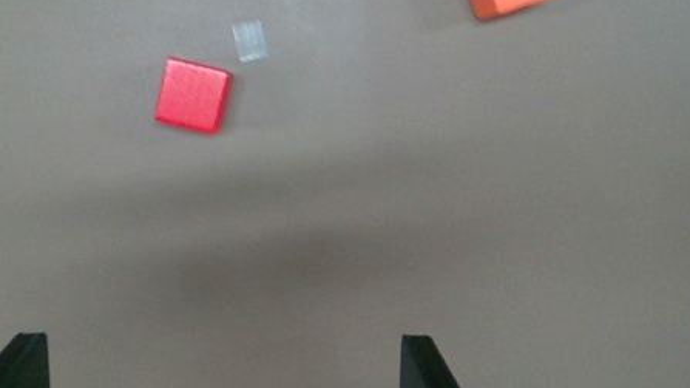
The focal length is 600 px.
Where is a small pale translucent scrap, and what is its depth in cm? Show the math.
Location: (249, 39)
Endpoints: (245, 22), (255, 60)
Apparent size = sqrt((255 - 245)^2 + (60 - 22)^2) = 39 px
True size ≈ 3.2 cm
Depth = focal length * true size / apparent size = 600 * 3.2 / 39 = 49.2 cm
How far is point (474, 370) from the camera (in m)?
0.522
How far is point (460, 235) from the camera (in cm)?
51.3
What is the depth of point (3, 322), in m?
0.512
